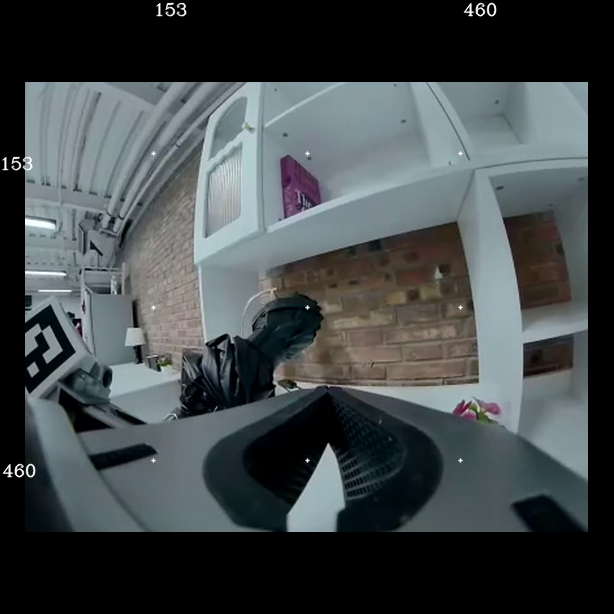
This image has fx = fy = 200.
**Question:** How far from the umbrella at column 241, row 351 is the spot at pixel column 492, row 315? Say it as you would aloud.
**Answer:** sixteen inches

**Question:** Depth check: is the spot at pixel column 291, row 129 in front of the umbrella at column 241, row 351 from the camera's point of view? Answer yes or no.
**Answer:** no

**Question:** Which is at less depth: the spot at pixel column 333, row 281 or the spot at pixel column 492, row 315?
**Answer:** the spot at pixel column 492, row 315

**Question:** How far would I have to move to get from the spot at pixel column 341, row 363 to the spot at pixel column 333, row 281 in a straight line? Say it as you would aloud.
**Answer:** eleven inches

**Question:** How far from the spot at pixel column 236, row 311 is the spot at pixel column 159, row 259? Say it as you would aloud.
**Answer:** fifty-nine inches

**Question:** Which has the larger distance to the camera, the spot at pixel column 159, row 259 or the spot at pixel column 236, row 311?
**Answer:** the spot at pixel column 159, row 259

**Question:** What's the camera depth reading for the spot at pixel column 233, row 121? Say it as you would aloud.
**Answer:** nineteen inches

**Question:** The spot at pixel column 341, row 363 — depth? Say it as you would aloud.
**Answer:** twenty-seven inches

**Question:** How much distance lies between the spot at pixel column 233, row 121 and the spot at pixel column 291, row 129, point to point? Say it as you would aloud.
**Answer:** ten inches

